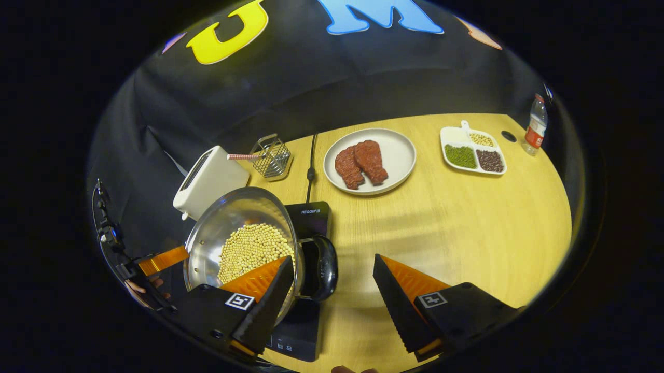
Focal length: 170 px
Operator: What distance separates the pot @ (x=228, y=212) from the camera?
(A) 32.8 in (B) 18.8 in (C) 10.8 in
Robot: C
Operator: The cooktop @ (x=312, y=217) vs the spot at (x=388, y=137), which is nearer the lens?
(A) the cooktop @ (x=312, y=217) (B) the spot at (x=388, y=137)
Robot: A
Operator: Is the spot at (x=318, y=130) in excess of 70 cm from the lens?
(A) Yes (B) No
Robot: B
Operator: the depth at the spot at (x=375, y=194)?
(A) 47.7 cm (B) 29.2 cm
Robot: B
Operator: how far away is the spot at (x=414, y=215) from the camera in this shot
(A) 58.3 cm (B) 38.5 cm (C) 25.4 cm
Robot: C
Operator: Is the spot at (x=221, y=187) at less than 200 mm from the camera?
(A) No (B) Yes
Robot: A
